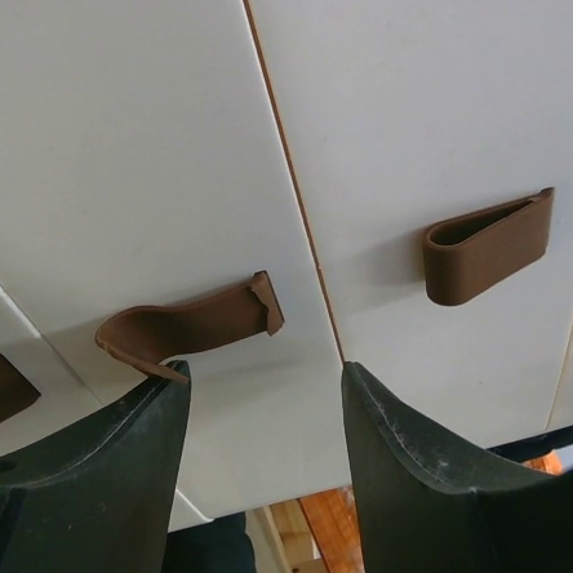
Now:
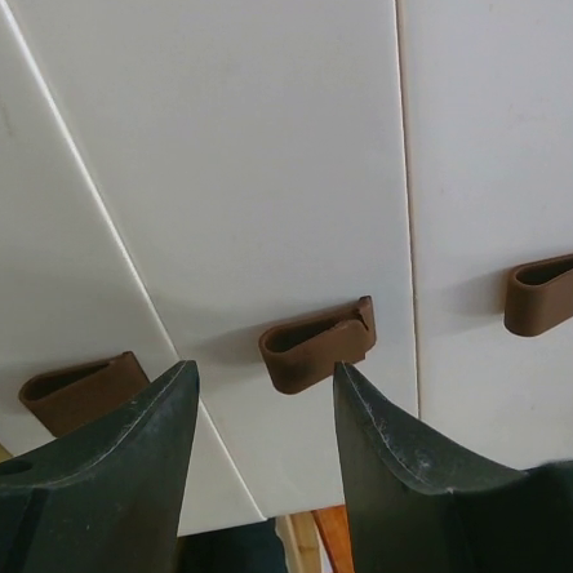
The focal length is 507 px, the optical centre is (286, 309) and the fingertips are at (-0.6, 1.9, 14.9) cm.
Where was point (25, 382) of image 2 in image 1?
out of view
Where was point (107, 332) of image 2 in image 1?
out of view
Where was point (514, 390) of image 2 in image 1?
[454, 366]
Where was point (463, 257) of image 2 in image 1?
[366, 218]
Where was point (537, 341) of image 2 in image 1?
[468, 310]
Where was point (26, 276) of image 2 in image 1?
out of view
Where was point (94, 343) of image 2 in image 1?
out of view
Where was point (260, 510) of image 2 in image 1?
[199, 511]
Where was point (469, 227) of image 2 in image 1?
[366, 183]
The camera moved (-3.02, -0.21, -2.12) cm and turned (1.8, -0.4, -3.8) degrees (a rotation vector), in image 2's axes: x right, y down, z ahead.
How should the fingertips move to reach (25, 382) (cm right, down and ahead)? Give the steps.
In image 1: out of view, so can't triangulate
Depth by eye ~ 16.4 cm
Right of the camera = (x - centre x) * depth / focal length = (25 - 286) * 16.4 / 507 = -8.4 cm
Down from the camera = (y - centre y) * depth / focal length = (382 - 309) * 16.4 / 507 = 2.4 cm
Offset = (right, down, depth) - fingertips = (-8.4, 2.4, 16.4) - (-0.6, 1.9, 14.9) = (-7.8, 0.5, 1.5) cm
Is that point where the fingertips would close? no
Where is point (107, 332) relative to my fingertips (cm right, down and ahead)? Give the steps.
In image 1: out of view, so can't triangulate
Depth by eye ~ 15.6 cm
Right of the camera = (x - centre x) * depth / focal length = (107 - 286) * 15.6 / 507 = -5.5 cm
Down from the camera = (y - centre y) * depth / focal length = (332 - 309) * 15.6 / 507 = 0.7 cm
Offset = (right, down, depth) - fingertips = (-5.5, 0.7, 15.6) - (-0.6, 1.9, 14.9) = (-4.9, -1.2, 0.7) cm
Is that point where the fingertips would close? maybe
